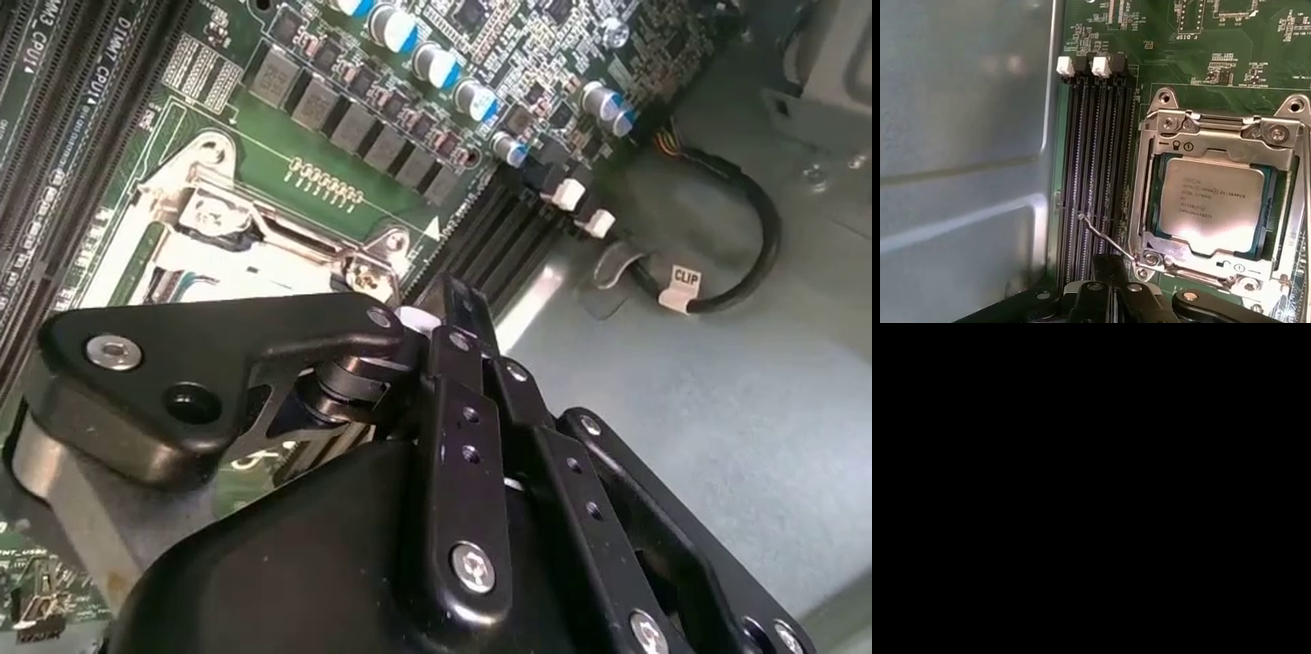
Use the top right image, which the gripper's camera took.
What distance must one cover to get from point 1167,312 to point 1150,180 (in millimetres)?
76

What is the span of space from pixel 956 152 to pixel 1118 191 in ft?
0.28

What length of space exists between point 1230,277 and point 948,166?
0.448 ft

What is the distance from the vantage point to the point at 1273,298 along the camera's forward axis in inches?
5.79

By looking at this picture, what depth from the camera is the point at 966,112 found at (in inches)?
5.21

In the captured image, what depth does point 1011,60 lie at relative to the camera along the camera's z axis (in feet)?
0.50

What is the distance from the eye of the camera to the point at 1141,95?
165 mm

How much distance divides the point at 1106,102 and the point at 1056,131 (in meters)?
0.04

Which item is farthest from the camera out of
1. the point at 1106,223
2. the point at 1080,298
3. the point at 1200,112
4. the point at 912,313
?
the point at 1106,223

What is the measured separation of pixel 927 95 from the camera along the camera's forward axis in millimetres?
115

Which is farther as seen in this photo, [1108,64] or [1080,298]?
[1108,64]

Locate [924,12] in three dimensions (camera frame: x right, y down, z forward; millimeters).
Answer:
(-60, -52, 110)

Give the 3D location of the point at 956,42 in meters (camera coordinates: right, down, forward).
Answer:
(-0.054, -0.046, 0.123)

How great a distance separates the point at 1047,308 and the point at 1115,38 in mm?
133

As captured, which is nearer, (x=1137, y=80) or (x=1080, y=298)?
(x=1080, y=298)

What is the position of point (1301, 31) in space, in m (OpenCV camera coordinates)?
(0.084, -0.053, 0.134)

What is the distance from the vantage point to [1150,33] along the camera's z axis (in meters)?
0.16

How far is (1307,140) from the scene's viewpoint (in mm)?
133

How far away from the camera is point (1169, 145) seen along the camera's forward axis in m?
0.15

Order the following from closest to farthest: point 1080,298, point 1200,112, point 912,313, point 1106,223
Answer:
point 1080,298 < point 912,313 < point 1200,112 < point 1106,223

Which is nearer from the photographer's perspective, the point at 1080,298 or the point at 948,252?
the point at 1080,298

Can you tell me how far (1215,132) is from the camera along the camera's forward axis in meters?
0.15

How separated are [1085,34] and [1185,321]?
145mm
